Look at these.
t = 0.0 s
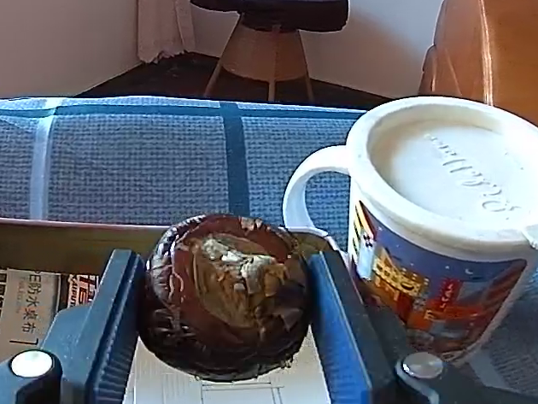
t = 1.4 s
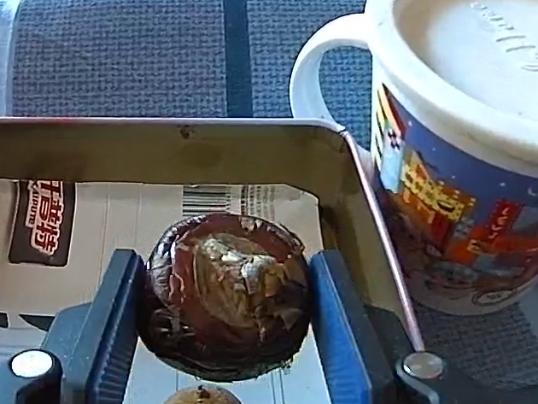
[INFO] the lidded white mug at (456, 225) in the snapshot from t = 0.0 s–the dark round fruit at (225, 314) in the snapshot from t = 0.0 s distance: 9.5 centimetres
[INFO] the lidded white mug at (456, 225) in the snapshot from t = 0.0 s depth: 15.9 centimetres
